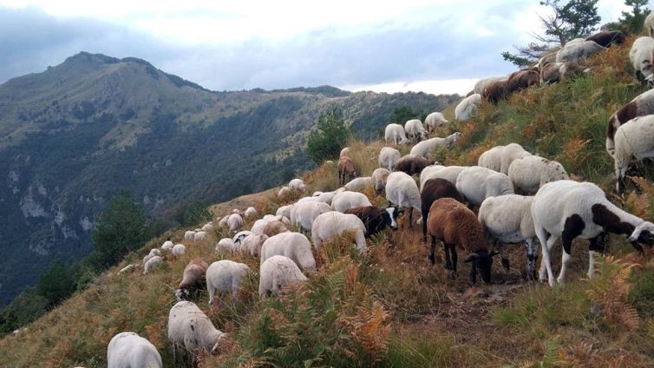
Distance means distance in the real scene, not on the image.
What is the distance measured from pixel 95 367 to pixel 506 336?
8759 mm

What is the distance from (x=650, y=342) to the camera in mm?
4668

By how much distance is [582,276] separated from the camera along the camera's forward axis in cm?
672

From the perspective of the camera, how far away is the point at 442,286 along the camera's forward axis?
7.61 meters

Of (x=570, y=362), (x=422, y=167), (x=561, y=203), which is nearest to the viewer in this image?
(x=570, y=362)

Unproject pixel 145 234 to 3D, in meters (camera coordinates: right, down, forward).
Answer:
(-22.66, 6.33, 60.12)

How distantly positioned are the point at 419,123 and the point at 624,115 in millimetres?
14887

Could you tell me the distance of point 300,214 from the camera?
40.0 feet

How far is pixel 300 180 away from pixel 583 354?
19.1m

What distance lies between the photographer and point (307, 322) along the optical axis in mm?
4992

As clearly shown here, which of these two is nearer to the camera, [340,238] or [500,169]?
[340,238]

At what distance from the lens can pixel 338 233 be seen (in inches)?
365

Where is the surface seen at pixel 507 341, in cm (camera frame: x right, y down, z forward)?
(205, 178, 545)

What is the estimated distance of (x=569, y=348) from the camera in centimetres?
481

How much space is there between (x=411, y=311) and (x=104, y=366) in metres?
7.42

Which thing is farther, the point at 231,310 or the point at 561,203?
the point at 231,310

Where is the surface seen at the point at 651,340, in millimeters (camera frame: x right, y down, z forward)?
(3164, 1525, 4695)

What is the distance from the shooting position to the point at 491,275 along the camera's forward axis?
7918mm

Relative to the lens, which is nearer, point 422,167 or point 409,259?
point 409,259

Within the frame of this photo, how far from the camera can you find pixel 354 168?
65.3 feet

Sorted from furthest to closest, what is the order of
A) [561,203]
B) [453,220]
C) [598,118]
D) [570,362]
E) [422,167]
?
[422,167] > [598,118] > [453,220] > [561,203] > [570,362]

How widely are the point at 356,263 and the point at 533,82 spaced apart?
11435 millimetres

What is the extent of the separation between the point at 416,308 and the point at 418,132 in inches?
663
